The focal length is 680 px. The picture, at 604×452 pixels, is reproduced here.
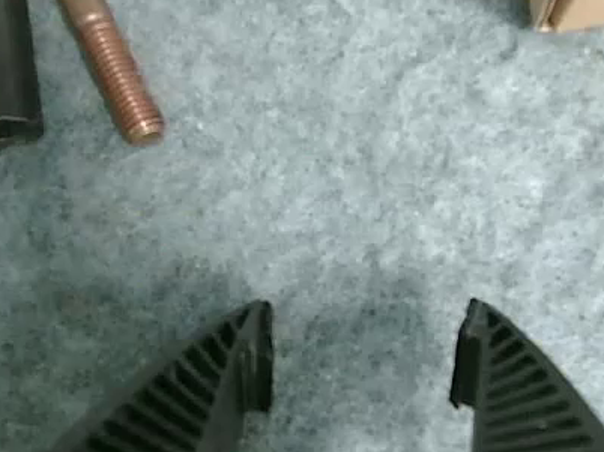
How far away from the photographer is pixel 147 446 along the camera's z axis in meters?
0.092

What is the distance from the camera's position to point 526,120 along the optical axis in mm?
137

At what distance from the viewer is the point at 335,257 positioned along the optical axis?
13.8 cm

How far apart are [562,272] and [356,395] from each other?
47mm

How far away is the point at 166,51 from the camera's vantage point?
0.151m

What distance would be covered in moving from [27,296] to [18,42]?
0.179 feet

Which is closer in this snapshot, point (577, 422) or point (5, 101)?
point (577, 422)

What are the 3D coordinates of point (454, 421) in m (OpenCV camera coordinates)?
(0.029, 0.037, 0.130)

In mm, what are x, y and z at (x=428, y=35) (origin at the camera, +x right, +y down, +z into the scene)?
(27, -41, 143)

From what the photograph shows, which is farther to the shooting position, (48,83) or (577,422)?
(48,83)

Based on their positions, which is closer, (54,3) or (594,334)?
(594,334)

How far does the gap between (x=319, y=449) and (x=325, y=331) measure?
22 mm

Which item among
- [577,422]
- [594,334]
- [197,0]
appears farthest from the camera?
[197,0]

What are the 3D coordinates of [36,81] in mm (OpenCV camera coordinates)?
(-58, -32, 150)

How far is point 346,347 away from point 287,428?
0.019m

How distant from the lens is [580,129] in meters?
0.135

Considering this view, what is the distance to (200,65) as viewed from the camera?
0.489 ft

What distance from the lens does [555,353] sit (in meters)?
0.130

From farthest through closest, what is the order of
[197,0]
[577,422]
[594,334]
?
[197,0] → [594,334] → [577,422]

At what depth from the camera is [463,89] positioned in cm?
14.0

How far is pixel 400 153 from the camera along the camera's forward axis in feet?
0.457

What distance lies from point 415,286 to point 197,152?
5.4 centimetres

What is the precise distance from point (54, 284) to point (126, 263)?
0.63 inches
